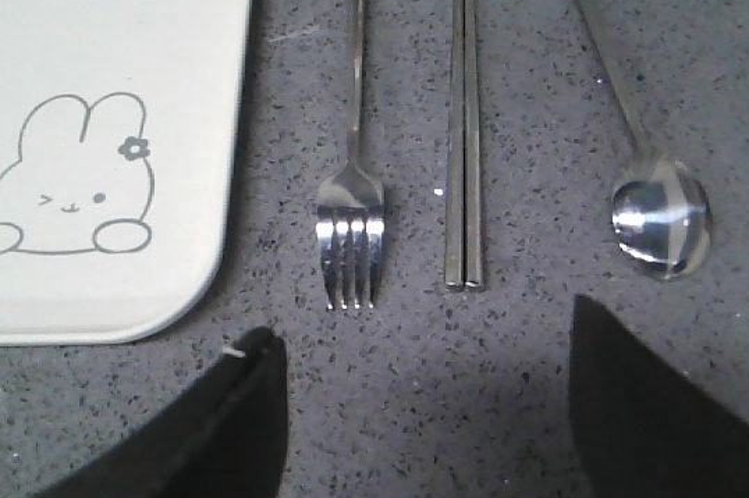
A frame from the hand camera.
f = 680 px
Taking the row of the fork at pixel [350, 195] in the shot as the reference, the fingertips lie below it.
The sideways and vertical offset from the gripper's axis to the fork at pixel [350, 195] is 3.0 cm left and 2.2 cm down.
